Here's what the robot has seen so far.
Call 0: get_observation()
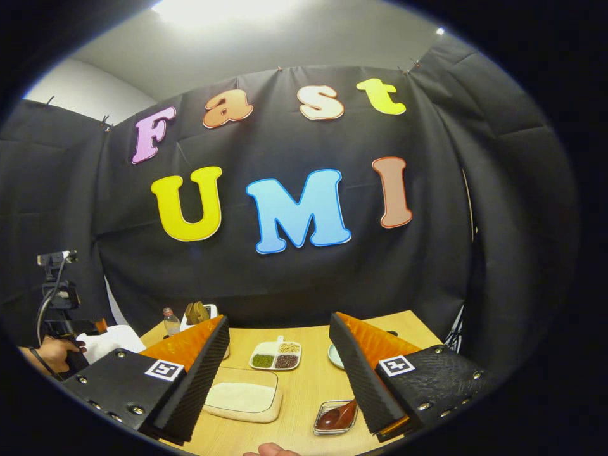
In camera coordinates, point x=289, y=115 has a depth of 75.2 cm.
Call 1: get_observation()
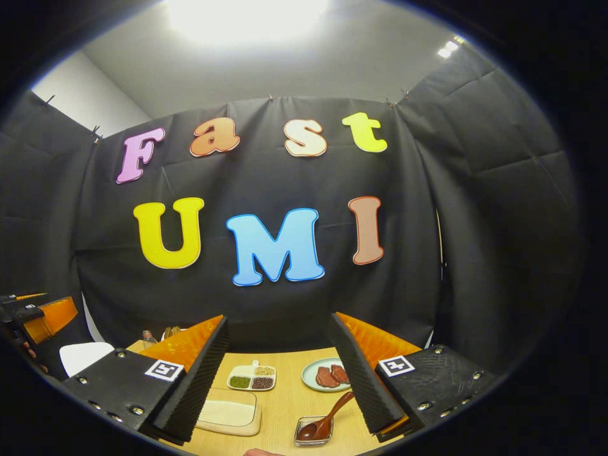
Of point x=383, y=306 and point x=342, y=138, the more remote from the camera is point x=342, y=138.
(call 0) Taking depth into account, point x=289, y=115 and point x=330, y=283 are 79.0 cm apart.
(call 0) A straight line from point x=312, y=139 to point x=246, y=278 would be 67.0 cm long.
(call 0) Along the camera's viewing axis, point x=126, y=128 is 63.6 cm out.
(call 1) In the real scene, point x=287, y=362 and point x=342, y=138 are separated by 113.9 cm, point to point.
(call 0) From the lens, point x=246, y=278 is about 73.2 cm away.
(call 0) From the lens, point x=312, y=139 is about 75.1 cm away.
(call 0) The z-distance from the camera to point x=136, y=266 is 68.3 cm.
